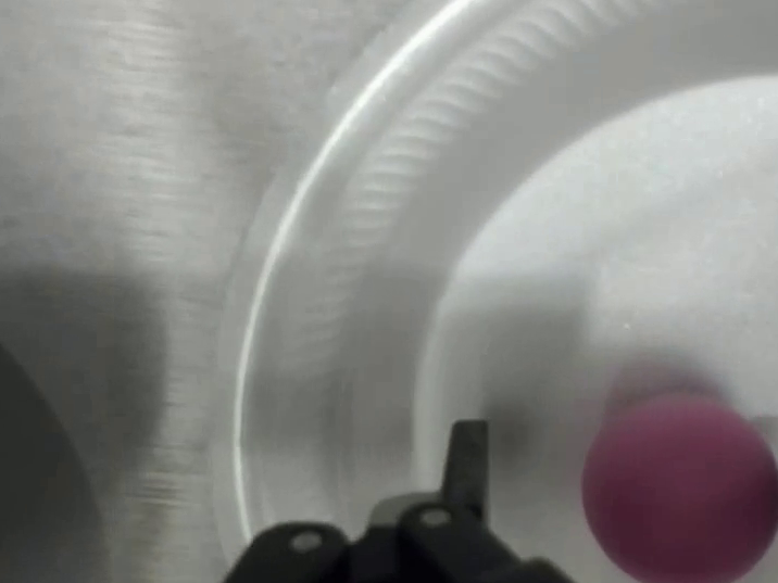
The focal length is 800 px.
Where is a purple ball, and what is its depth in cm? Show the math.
Pixel: (682, 477)
Endpoints: (592, 530), (773, 458)
Size in the image = sqrt((773 - 592)^2 + (530 - 458)^2) = 195 px
Actual size ≈ 4.0 cm
Depth = focal length * actual size / size in the image = 800 * 4.0 / 195 = 16.4 cm
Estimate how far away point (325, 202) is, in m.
0.15
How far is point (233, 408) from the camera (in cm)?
15.6
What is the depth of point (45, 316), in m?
0.17
